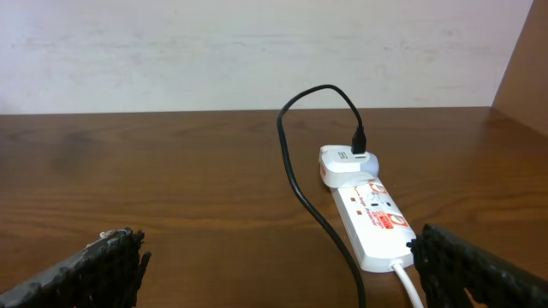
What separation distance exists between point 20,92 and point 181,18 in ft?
1.249

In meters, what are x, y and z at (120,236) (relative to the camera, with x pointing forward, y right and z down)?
(0.083, -0.046, 0.025)

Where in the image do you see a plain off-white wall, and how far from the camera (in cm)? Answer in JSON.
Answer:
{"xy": [214, 51], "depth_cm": 55.4}

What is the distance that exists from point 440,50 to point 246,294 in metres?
0.606

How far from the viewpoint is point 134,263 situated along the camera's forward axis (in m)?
0.086

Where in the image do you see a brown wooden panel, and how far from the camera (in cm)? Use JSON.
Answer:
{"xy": [527, 77], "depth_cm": 56.3}

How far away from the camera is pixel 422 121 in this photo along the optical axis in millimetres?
577

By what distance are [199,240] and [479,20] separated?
66.3 cm

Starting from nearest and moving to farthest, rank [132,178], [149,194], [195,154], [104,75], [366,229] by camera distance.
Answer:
[366,229] → [149,194] → [132,178] → [195,154] → [104,75]

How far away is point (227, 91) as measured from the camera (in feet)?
1.966

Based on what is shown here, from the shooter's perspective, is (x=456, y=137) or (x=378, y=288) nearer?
(x=378, y=288)

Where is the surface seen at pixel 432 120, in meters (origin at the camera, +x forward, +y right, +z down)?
(0.582, 0.340, -0.068)

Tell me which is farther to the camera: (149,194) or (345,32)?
(345,32)

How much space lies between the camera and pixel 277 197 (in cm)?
36.9

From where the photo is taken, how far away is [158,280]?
10.49 inches

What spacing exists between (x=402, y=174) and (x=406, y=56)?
0.980ft

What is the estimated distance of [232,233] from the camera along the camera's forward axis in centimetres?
31.5

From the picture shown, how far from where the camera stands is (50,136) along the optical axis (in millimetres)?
524

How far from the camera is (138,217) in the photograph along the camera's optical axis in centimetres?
33.9
